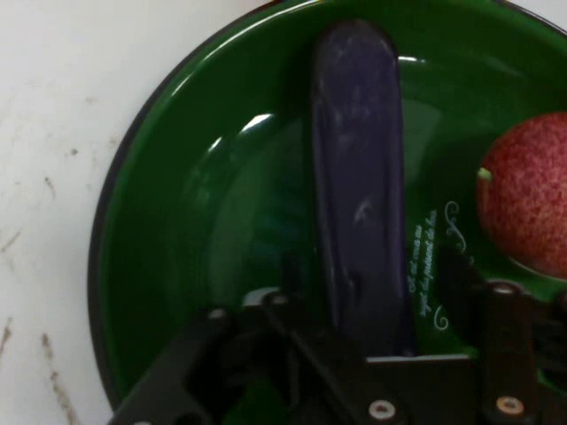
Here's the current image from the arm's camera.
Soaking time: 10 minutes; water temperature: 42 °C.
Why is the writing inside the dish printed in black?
The writing isn't black; it is printed in a white or very pale colour.

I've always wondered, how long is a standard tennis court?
A standard tennis court is about 23.8 metres (78 feet) long.

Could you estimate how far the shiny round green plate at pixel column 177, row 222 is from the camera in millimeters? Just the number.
217

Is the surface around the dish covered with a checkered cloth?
No, the surface around the dish is pale and bare, with some dark marks on it.

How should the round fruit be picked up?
Gently, to avoid bruising it.

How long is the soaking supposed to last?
The soaking is supposed to last 10 minutes.

